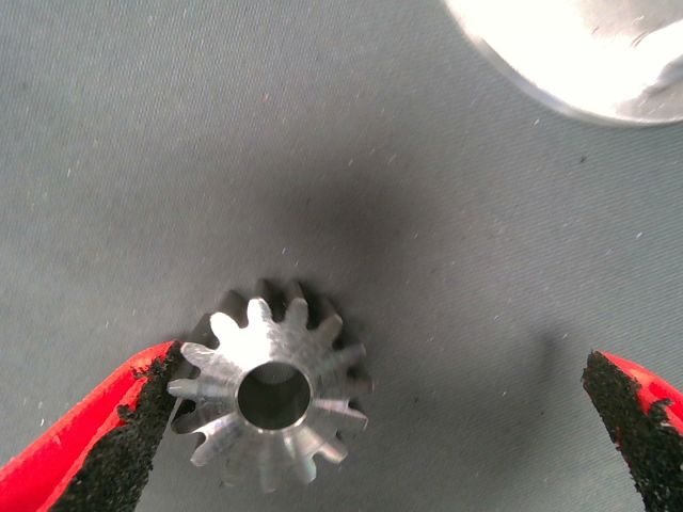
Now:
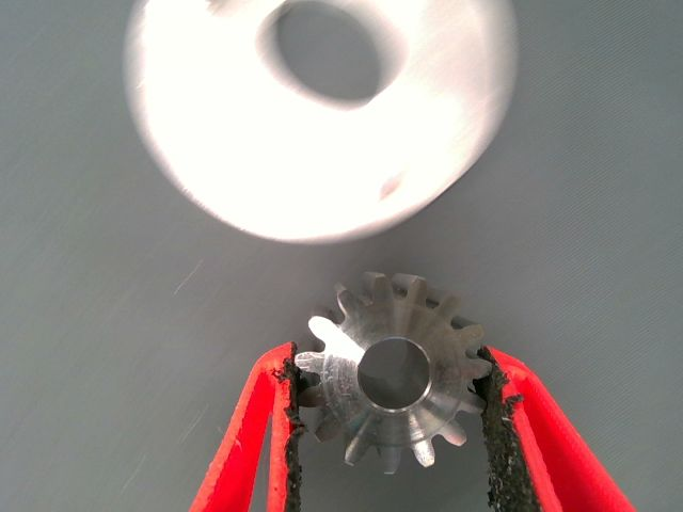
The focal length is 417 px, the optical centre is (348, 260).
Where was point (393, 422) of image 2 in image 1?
moved
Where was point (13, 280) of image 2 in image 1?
[140, 47]
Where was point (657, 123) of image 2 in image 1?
out of view
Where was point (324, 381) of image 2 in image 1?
moved
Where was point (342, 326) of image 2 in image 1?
moved
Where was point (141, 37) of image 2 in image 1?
out of view
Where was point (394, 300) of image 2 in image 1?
moved
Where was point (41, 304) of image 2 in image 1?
[172, 95]
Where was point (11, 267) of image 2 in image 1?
[140, 26]
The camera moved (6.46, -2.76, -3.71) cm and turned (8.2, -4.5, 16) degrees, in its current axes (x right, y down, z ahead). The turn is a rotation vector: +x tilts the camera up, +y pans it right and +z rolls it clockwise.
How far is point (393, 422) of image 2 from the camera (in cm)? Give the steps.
Match in image 1: it moved, so can't triangulate
Estimated depth: about 8.4 cm
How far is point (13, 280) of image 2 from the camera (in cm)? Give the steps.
Match in image 1: (140, 47)
Lens distortion: small
Corrected for the turn = (140, 47) rotated by (-8.2, 4.5, -16) degrees = (150, 177)
Shift in x = 150 - 13 = 137 px
Pixels from centre = 150 - 348 = -198 px
Depth = (focal length * move right - pixels from centre * move ahead) / shift = (417 * 6.46 - (-198) * (-3.71)) / 137 = (2693.82 - 734.58) / 137 = 1959.24 / 137 = 14.3 cm
